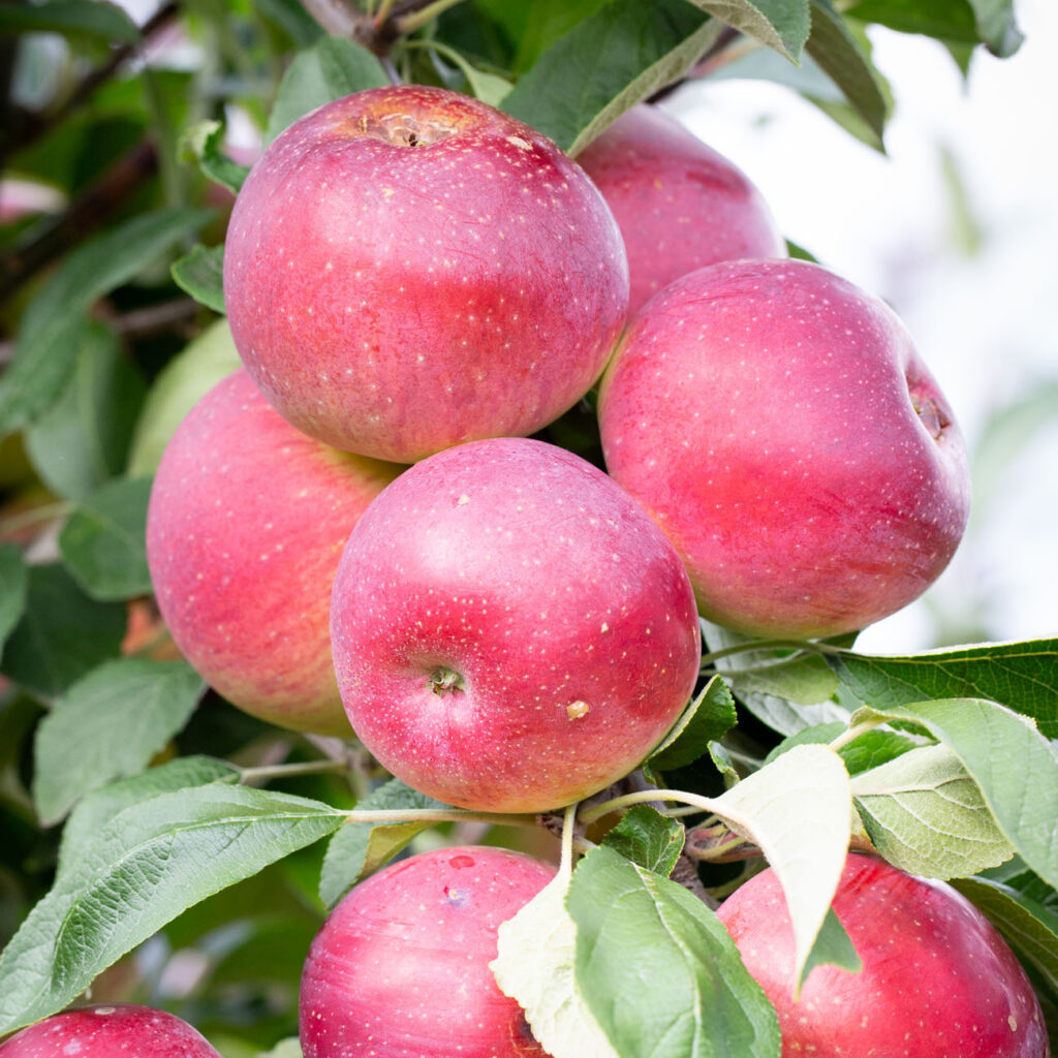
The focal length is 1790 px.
Question: What's the range from the camera to the green leaf @ (796, 831)? No need to be exact.
Answer: 0.31 m.

Question: Is the separation between the red apple @ (422, 275) and the camera under 0.2 m?
Answer: No.

Question: The surface at (416, 125) is how far from the camera? No need to be exact.
Answer: 0.38 m.

Question: What's the depth to the surface at (274, 247)? No need to be exact.
Answer: 0.36 m.

Question: Estimate the camera's range to the surface at (424, 273). No need to be exact.
Answer: 0.35 m.

Question: Say the depth of the surface at (435, 653). No need to be exact.
Answer: 0.34 m.

